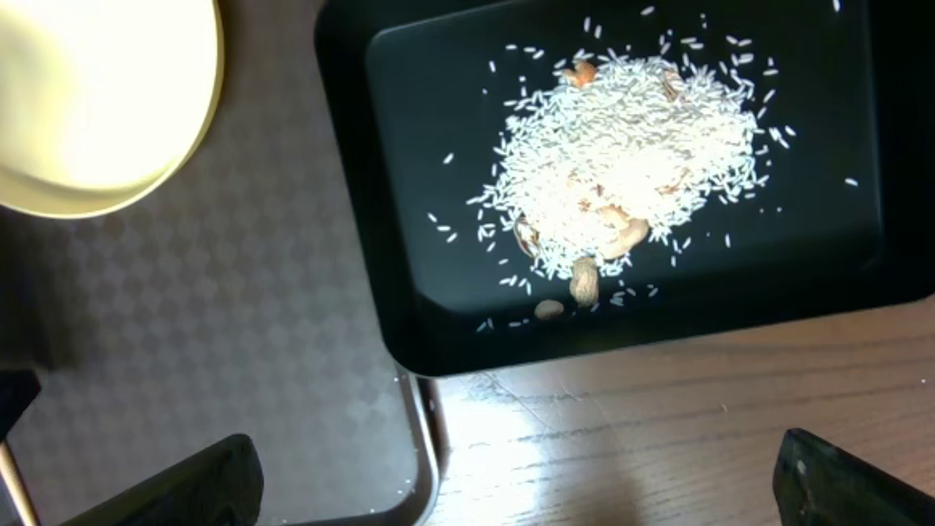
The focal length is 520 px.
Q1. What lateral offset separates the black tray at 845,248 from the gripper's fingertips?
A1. 176 millimeters right.

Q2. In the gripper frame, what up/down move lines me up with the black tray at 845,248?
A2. Move the gripper 23 millimeters down.

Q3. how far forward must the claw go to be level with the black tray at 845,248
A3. Something like 185 millimeters.

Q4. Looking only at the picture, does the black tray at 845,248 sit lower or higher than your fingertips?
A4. The black tray at 845,248 is higher in the picture.

